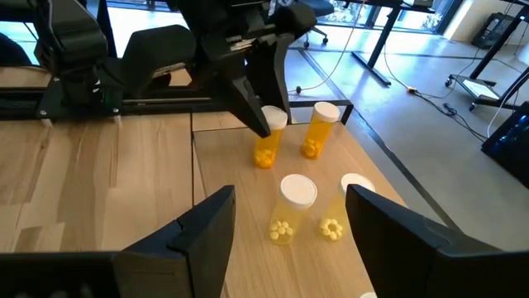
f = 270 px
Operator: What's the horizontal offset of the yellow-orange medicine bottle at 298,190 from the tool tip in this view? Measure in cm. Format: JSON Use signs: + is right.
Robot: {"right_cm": 1}
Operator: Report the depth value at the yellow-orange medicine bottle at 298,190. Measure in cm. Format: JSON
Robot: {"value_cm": 18}
